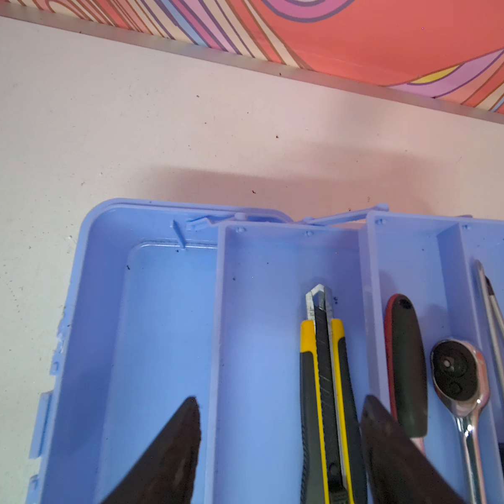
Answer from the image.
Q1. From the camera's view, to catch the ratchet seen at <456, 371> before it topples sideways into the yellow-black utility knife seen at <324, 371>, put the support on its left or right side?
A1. left

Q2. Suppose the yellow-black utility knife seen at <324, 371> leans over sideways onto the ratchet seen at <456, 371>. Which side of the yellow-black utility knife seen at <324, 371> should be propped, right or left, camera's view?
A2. right

